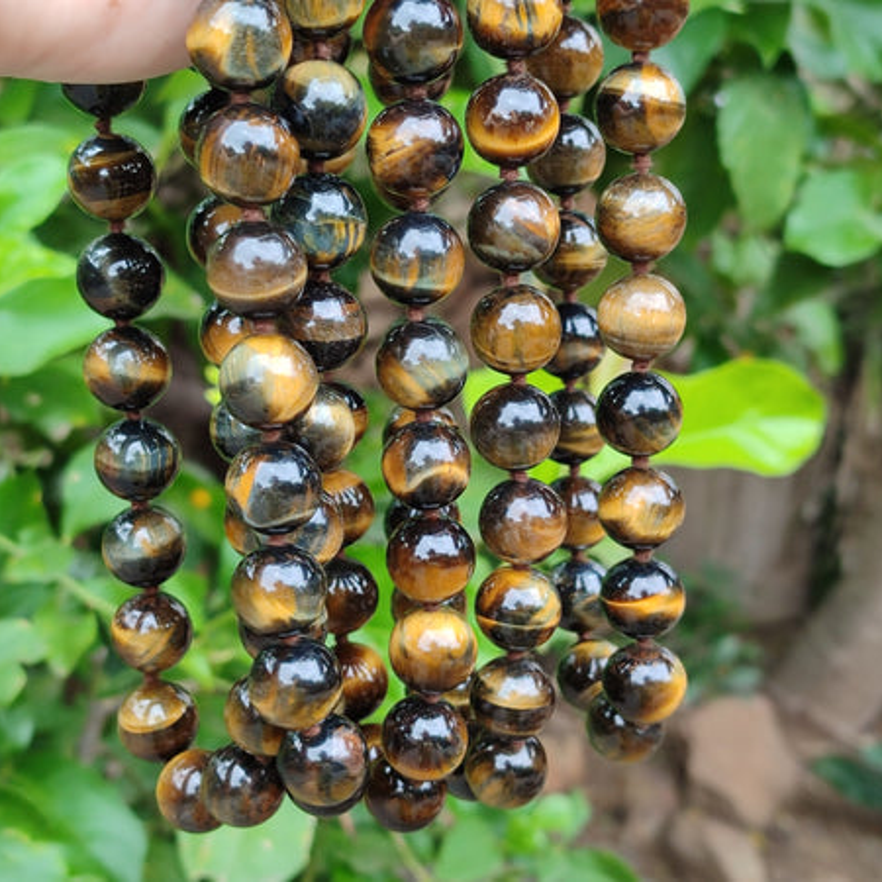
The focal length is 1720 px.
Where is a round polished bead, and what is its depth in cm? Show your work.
Position in the image: (414, 151)
Edge pixels: (396, 206), (430, 102)
Apparent size = sqrt((430 - 396)^2 + (206 - 102)^2) = 109 px
Physical size ≈ 1.1 cm
Depth = focal length * physical size / apparent size = 1720 * 1.1 / 109 = 17.4 cm
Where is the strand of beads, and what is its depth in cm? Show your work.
Position in the image: (134, 436)
Edge pixels: (104, 89), (163, 759)
Apparent size = sqrt((163 - 104)^2 + (759 - 89)^2) = 673 px
Physical size ≈ 7.6 cm
Depth = focal length * physical size / apparent size = 1720 * 7.6 / 673 = 19.4 cm
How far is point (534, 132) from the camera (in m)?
0.18
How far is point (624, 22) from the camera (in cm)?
18.6
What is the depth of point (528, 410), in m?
0.18
